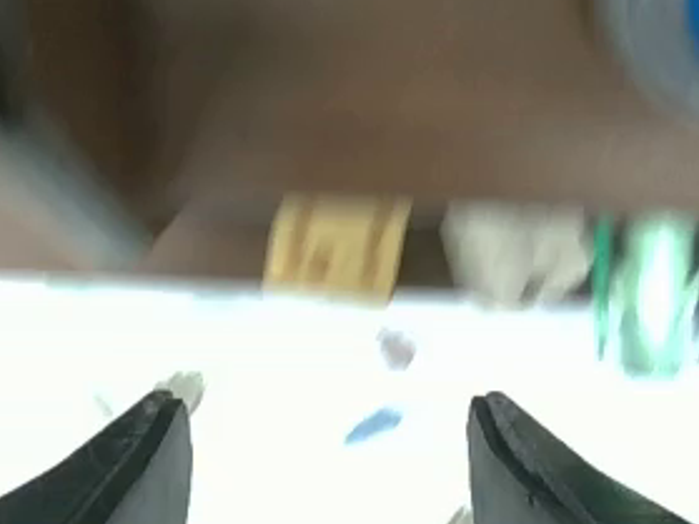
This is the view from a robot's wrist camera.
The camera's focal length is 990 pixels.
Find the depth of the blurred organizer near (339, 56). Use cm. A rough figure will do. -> 13 cm
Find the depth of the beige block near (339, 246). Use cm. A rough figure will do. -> 17 cm
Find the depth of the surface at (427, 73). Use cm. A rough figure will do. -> 13 cm
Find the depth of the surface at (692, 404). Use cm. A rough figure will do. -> 23 cm
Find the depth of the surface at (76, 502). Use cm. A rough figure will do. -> 10 cm
